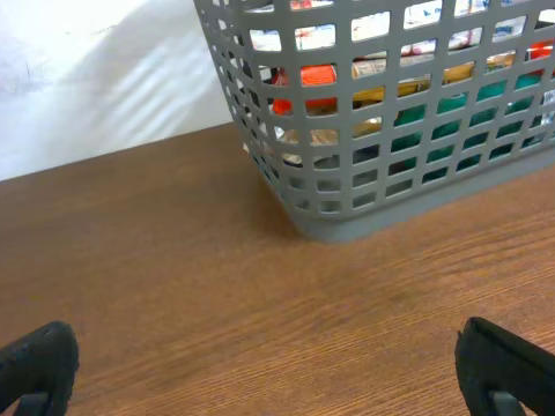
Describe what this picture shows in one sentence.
A gray plastic basket holding colorful items sits on a brown wooden surface, with a whitish background behind it and two black gripper fingers at the lower edges.
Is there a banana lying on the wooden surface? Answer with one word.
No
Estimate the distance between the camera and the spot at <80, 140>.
22.4 inches
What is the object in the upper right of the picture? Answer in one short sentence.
It is a gray plastic basket with rectangular holes.
